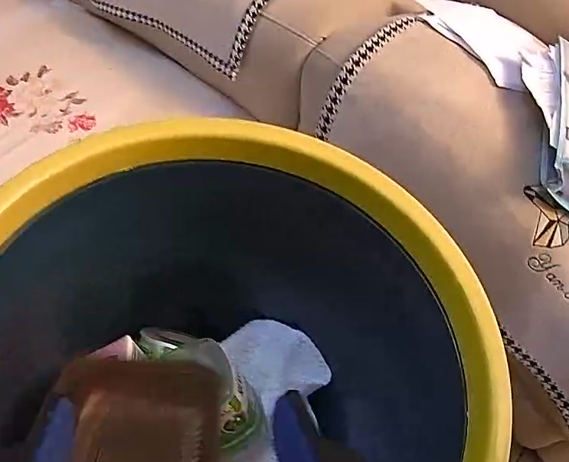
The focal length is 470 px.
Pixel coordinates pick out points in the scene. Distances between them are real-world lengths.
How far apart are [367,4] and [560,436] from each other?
76.8cm

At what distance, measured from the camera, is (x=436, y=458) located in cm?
17.3

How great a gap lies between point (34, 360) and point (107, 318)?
0.207 ft

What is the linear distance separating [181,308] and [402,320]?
14.8cm

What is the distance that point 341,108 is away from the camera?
669mm

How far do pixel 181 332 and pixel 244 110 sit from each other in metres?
0.660

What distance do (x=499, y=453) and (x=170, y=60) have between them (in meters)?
1.000

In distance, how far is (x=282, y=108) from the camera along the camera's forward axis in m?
0.788

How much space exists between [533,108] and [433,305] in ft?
1.810

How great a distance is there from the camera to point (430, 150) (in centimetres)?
61.3

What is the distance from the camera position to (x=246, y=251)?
255mm

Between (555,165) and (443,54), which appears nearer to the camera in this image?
(555,165)

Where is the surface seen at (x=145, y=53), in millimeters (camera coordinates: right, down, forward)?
(-294, -411, 984)

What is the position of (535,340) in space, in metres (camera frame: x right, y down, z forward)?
(0.358, 0.134, 0.578)

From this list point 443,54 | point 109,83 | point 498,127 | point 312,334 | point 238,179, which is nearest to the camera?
point 238,179

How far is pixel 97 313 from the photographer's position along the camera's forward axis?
0.245 meters

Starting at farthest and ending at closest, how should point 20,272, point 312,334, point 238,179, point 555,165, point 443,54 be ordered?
point 443,54 → point 555,165 → point 312,334 → point 238,179 → point 20,272

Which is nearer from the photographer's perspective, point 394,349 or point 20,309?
point 20,309

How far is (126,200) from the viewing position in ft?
0.682

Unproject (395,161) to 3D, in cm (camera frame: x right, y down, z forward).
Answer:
(15.9, -9.9, 65.2)

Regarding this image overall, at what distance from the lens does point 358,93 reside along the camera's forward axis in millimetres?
650

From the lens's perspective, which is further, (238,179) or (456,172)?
(456,172)

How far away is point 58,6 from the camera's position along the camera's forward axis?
108.8 cm
